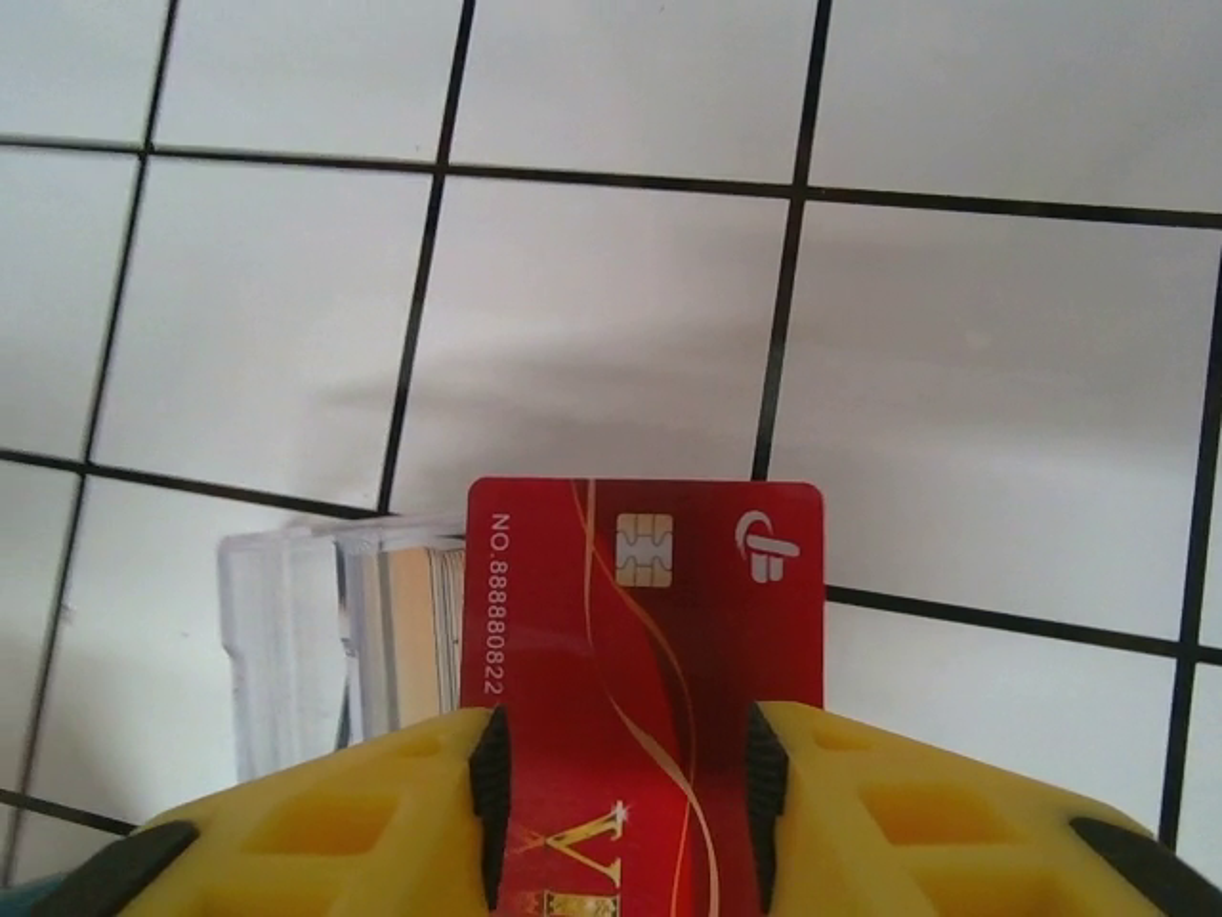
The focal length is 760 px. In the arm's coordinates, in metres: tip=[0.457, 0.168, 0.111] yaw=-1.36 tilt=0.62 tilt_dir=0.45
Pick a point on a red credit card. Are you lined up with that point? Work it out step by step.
Red credit card: at (638, 610)
Where the gripper would land if lowered vertically: (644, 719)
Error right in the picture ≈ 0.000 m
Error up in the picture ≈ 0.015 m
Picture right, in the arm's axes = (cos(yaw), sin(yaw)) = (cos(-1.36), sin(-1.36)) = (0.209, -0.978)
Picture up, in the arm's axes = (-sin(yaw), cos(yaw)) = (0.978, 0.209)
Move = error right · picture right + error up · picture up = 0.000 · (0.209, -0.978) + 0.015 · (0.978, 0.209) = (0.015, 0.003) m
New position = tip + move = (0.457, 0.168) + (0.015, 0.003) = (0.472, 0.171) m
Distance to move = √(0.015² + 0.003²) = 0.015 m
Lined up (within 0.02 m)? 0.015 < 0.02, so yes
